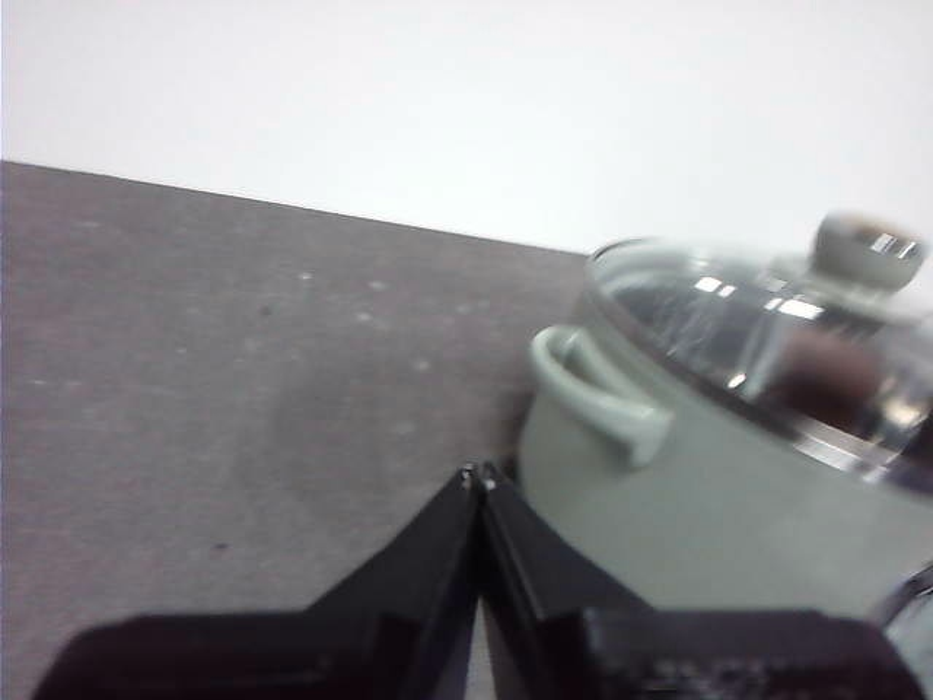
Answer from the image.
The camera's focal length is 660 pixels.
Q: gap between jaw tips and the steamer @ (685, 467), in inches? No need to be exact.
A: 6
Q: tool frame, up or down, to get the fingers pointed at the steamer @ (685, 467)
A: down
